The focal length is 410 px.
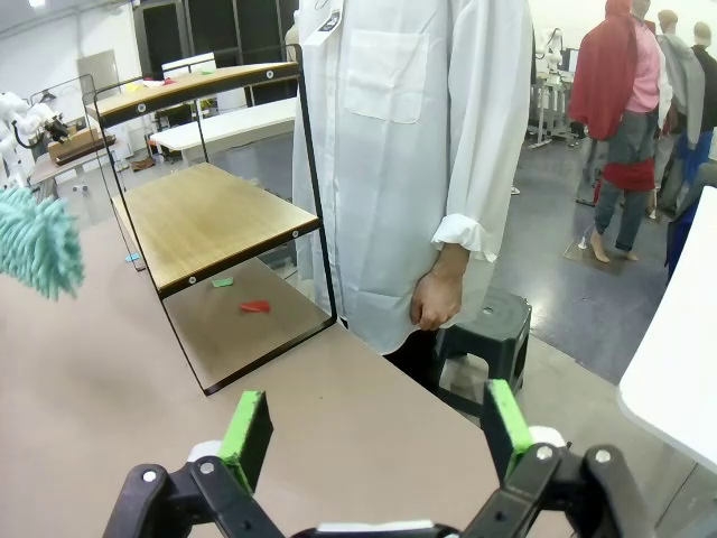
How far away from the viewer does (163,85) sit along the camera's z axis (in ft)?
1.080

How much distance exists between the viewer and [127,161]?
486.2 centimetres

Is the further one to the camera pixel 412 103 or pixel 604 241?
pixel 604 241

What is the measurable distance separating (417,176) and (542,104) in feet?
14.107

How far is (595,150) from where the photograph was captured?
94.20 inches

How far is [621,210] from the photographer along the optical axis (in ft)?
7.574

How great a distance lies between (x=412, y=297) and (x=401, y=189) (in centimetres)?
18.3

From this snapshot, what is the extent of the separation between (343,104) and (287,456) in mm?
475

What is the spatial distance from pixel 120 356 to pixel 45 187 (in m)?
2.255

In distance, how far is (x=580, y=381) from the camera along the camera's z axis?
1.401m

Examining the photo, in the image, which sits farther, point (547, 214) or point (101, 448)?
point (547, 214)

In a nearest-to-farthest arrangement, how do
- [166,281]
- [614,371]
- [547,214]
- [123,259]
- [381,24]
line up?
1. [166,281]
2. [381,24]
3. [123,259]
4. [614,371]
5. [547,214]

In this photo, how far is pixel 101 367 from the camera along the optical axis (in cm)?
50.8

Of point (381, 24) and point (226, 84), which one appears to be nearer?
point (226, 84)

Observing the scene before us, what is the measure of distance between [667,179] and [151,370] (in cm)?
350.0

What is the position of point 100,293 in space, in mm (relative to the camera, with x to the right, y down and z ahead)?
(-502, 30, 673)

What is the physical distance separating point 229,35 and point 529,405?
6.880m

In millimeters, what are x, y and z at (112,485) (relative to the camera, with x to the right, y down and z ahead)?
(-276, 233, 350)

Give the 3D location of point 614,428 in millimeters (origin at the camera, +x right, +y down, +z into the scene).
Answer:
(930, 549, 1190)

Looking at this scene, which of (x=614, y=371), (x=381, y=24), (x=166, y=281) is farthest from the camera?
(x=614, y=371)

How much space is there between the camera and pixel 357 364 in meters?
0.496

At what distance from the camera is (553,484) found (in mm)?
86

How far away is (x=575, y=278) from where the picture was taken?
197.8 centimetres
